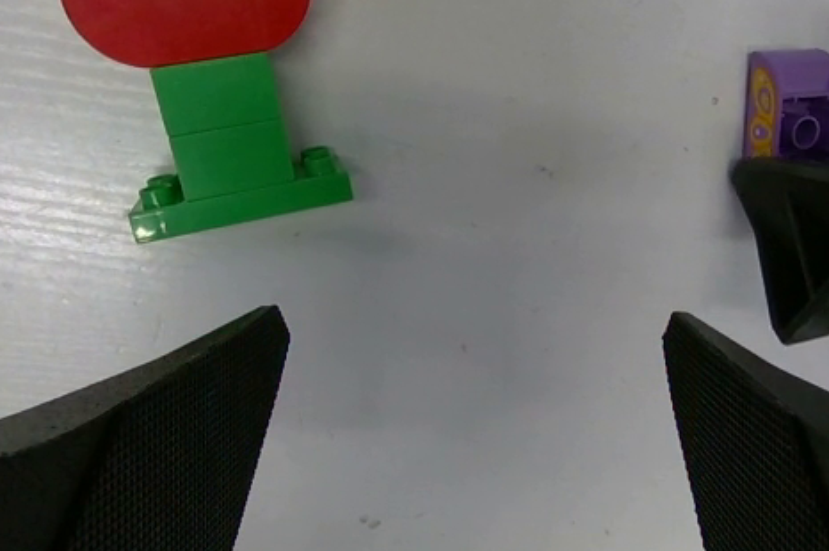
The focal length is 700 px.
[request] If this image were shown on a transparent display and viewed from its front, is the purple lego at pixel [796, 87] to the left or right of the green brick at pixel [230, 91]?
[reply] Right
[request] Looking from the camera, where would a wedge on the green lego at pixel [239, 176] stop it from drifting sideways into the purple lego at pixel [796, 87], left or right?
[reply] Right
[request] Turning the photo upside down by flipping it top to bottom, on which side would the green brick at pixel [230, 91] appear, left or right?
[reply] Left
